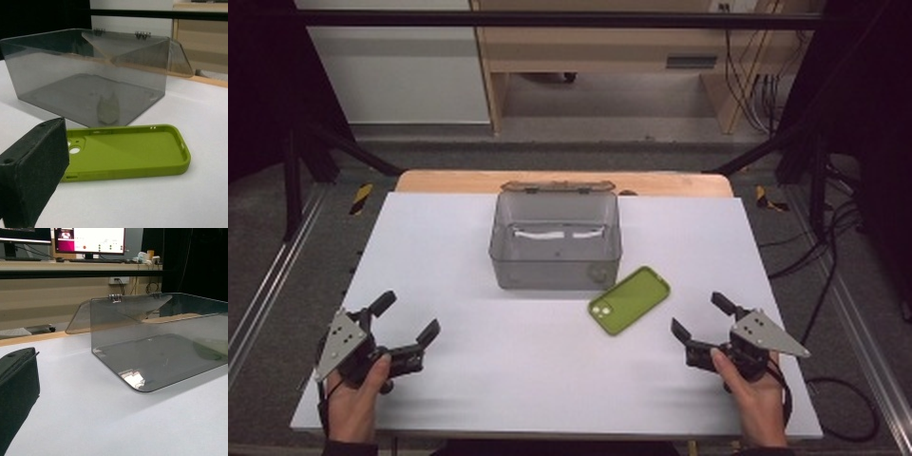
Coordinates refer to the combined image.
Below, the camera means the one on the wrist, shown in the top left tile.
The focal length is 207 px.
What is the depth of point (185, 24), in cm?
139.2
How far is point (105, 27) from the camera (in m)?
1.69
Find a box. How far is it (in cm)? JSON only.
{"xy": [84, 75], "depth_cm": 23.9}
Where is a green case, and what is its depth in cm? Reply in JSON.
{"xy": [126, 153], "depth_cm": 23.3}
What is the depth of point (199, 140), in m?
0.26
